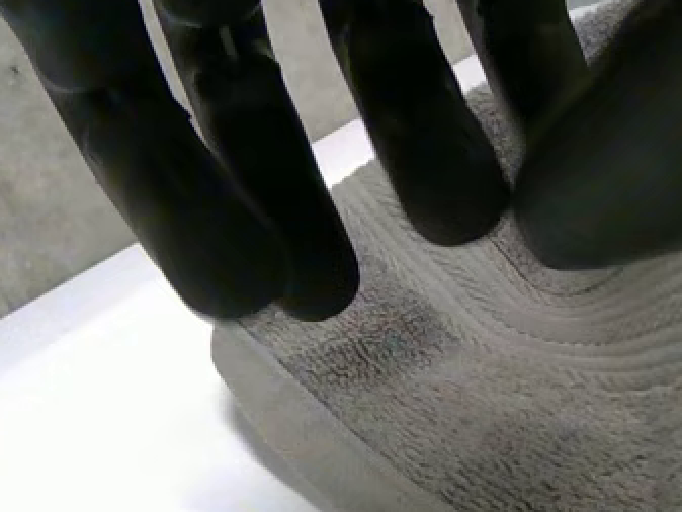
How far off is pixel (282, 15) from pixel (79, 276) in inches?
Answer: 11.6
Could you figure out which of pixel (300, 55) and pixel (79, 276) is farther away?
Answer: pixel (300, 55)
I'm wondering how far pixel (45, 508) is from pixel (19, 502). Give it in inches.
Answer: 0.8
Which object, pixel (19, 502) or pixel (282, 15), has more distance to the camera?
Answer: pixel (282, 15)
